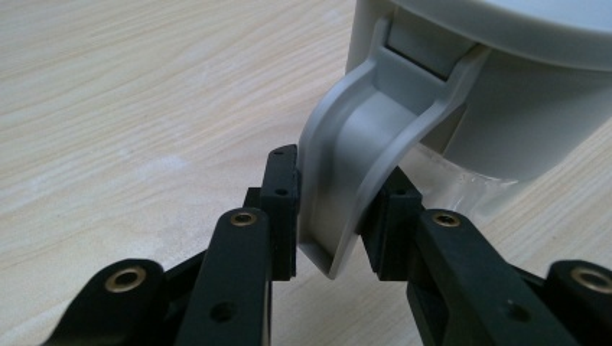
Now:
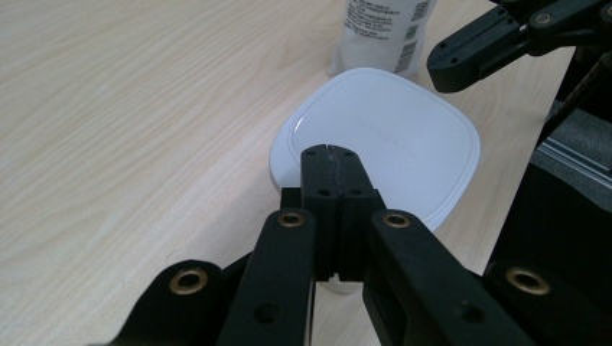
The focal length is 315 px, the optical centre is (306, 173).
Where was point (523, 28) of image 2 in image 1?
moved
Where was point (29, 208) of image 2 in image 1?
[257, 115]
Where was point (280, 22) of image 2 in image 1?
out of view
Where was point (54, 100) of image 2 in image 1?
[284, 16]
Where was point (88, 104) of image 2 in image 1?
[319, 25]
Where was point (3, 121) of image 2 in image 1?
[236, 28]
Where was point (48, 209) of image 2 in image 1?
[276, 121]
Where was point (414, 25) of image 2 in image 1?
out of view
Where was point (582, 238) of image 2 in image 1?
out of view
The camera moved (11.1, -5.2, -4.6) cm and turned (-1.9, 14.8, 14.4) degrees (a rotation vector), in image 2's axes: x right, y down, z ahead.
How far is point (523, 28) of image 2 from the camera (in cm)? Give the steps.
Same point in image 1: it moved, so can't triangulate
Depth ≈ 14.1 cm
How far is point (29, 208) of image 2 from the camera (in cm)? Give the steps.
Same point in image 1: (257, 115)
Lens distortion: small
Corrected for the turn = (257, 115) rotated by (1.9, -14.8, -14.4) degrees = (152, 125)
Parallax in x = 152 − 29 = 123 px
Pixels from centre = 152 − 306 = -154 px
Depth = (focal length × move right − pixels from centre × move ahead) ÷ parallax = (315 × 11.1 − (-154) × (-4.6)) ÷ 123 = (3496.5 − 708.4) ÷ 123 = 2788.1 ÷ 123 = 22.7 cm
